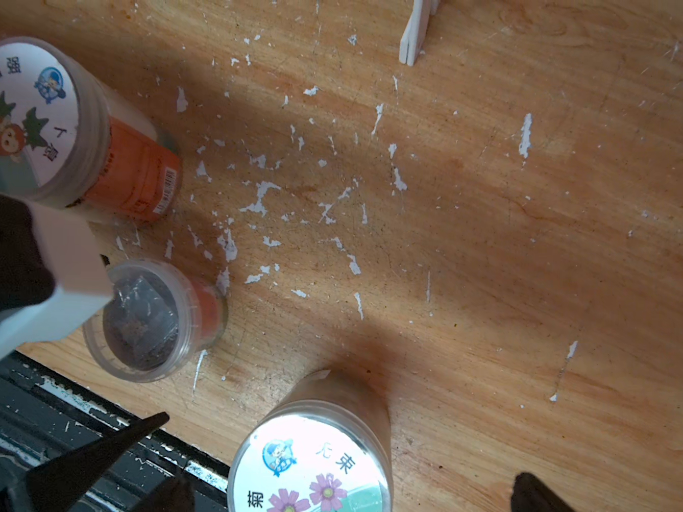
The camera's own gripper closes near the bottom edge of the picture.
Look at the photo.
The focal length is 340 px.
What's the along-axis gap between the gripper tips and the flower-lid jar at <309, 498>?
47 mm
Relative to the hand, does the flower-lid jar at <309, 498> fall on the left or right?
left
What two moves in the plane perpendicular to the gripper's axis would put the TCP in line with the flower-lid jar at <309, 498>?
left: 20 mm, then down: 70 mm
